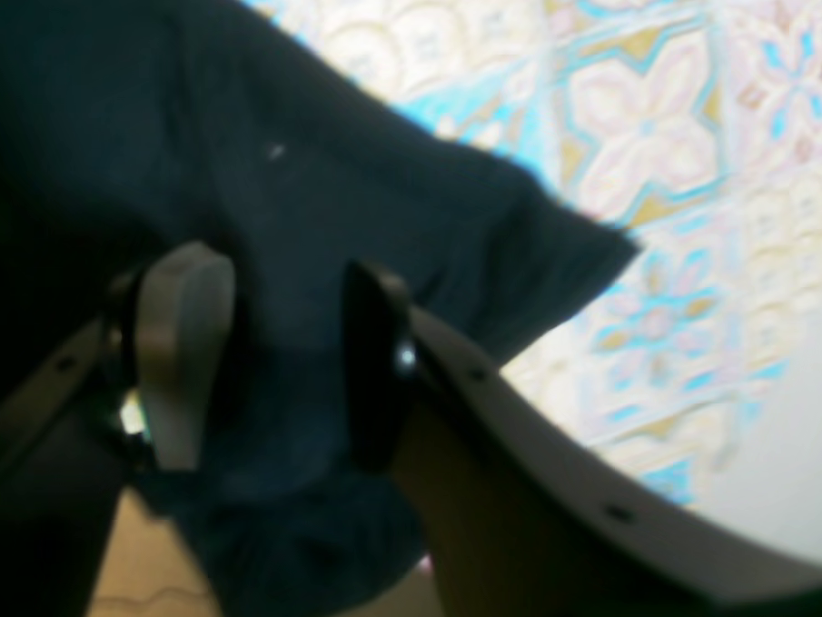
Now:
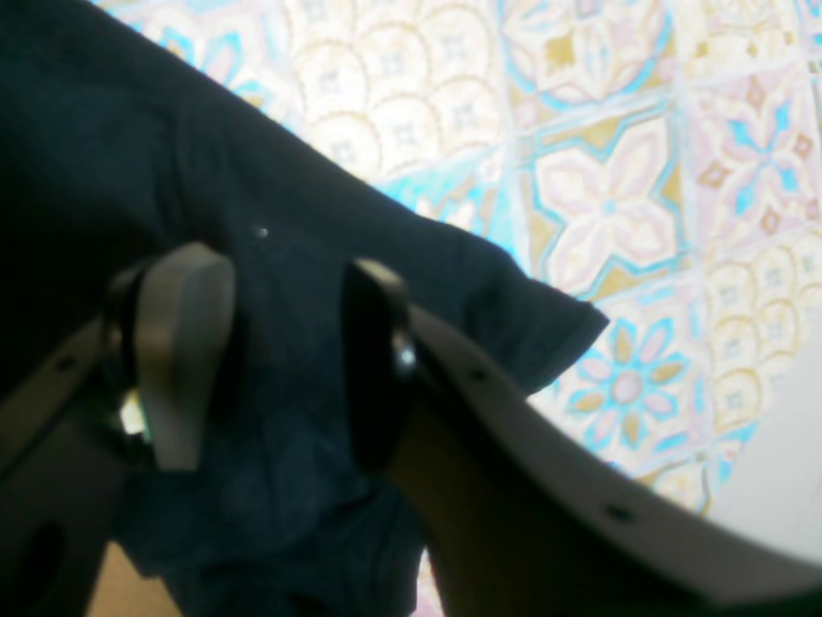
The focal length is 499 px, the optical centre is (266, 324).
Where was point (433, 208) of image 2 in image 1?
[457, 127]
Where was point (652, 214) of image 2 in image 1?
[693, 135]
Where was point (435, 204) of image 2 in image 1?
[459, 123]
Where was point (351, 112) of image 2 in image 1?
[371, 20]
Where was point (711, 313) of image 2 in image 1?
[748, 243]
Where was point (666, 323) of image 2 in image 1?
[701, 255]
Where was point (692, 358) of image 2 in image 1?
[726, 292]
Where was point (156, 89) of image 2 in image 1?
out of view
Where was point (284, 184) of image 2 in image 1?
[303, 90]
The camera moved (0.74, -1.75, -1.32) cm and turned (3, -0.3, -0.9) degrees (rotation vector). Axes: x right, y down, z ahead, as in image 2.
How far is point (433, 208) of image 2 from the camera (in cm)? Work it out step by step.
Match in image 1: (457, 127)
Lens distortion: small
Without the rotation = (457, 127) rotated by (-3, 0.3, 0.9) degrees = (459, 159)
Parallax in y = 159 − 208 = -49 px
Pixels from centre = 159 − 324 = -165 px
Depth = (focal length × move down − pixels from centre × move ahead) / parallax = (499 × (-1.75) − (-165) × (-1.32)) / (-49) = (-873.25 − 217.8) / (-49) = -1091.05 / (-49) = 22.3 cm
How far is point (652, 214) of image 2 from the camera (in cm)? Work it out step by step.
Match in image 1: (693, 135)
Lens distortion: small
Without the rotation = (693, 135) rotated by (-3, 0.3, 0.9) degrees = (693, 170)
Parallax in y = 170 − 214 = -44 px
Pixels from centre = 170 − 324 = -154 px
Depth = (focal length × move down − pixels from centre × move ahead) / parallax = (499 × (-1.75) − (-154) × (-1.32)) / (-44) = (-873.25 − 203.28) / (-44) = -1076.53 / (-44) = 24.5 cm
